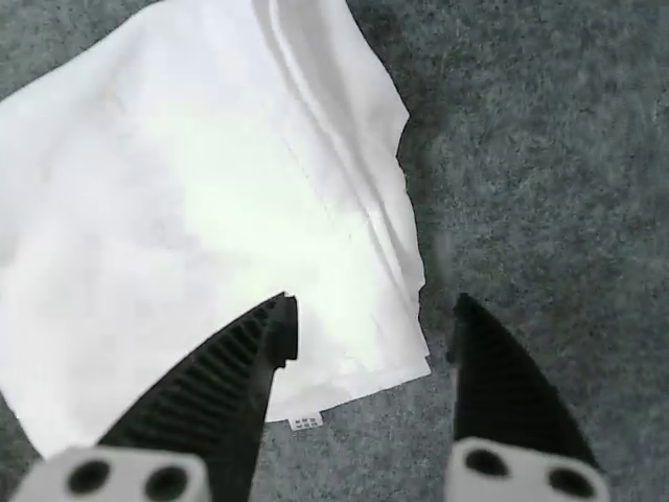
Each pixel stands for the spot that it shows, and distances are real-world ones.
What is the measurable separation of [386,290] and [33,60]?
0.152 m

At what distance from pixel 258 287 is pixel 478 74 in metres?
0.110

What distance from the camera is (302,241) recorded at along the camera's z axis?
168 mm

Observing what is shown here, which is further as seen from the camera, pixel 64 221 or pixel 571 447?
pixel 64 221

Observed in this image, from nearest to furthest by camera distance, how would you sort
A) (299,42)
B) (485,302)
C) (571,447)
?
(571,447), (299,42), (485,302)

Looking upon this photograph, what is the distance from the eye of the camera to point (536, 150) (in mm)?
173

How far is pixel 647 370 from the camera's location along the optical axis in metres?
0.193

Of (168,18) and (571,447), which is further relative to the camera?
(168,18)

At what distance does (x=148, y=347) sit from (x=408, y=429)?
11.3 cm

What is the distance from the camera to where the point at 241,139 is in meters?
0.161

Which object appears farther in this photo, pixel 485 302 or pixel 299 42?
pixel 485 302

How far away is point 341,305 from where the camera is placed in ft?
0.561

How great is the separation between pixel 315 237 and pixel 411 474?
0.390 feet

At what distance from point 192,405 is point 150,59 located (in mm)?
122

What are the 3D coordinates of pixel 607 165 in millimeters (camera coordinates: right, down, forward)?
(101, -29, 173)

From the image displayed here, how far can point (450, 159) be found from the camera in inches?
6.88

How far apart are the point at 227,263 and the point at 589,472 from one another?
13.5cm

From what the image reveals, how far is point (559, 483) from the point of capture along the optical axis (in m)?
0.070

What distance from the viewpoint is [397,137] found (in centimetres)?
16.6

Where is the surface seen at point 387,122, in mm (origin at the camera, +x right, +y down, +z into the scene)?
(20, -42, 162)

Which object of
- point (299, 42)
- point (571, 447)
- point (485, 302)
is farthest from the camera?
point (485, 302)

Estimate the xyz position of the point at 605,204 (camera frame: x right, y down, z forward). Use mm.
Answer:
(102, -15, 177)

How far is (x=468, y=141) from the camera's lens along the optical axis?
17.3 centimetres
